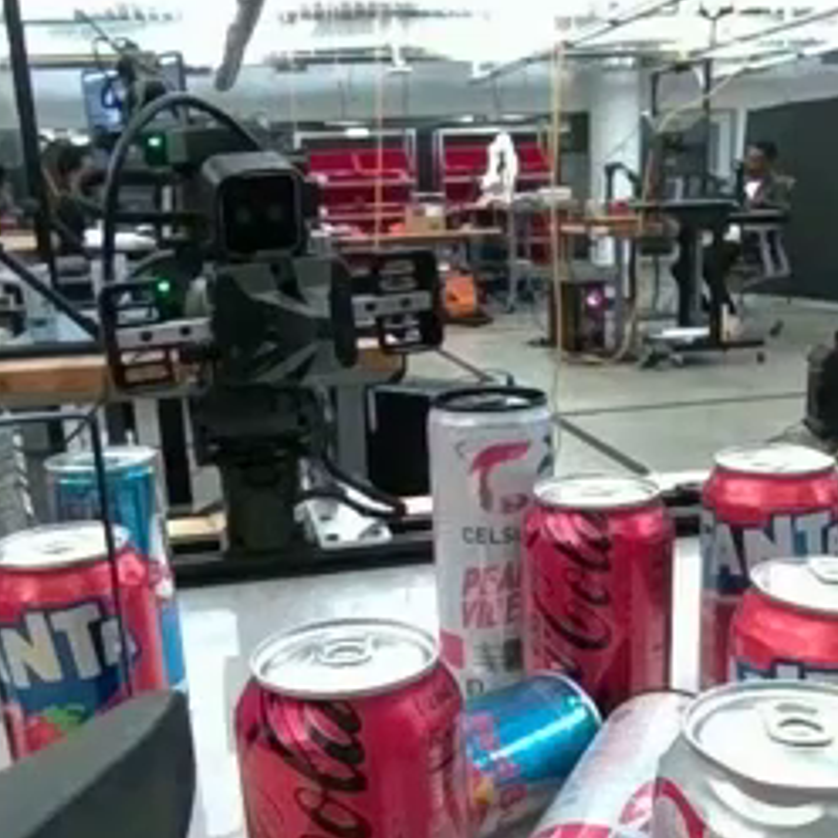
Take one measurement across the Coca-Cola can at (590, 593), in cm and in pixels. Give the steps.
Physical span ≈ 5.6 cm
Opposite edges: (528, 593), (670, 593)
Span in the image = 670 − 528 = 142 px
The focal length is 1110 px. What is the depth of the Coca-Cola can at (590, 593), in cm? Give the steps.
Depth = focal length × physical span ÷ span in the image = 1110 × 5.6 ÷ 142 = 43.8 cm
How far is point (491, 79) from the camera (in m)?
4.908
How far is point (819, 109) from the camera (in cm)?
500.4
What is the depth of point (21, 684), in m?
0.414
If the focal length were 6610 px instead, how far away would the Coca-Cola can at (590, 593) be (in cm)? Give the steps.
Depth = focal length × physical span ÷ span in the image = 6610 × 5.6 ÷ 142 = 260.7 cm
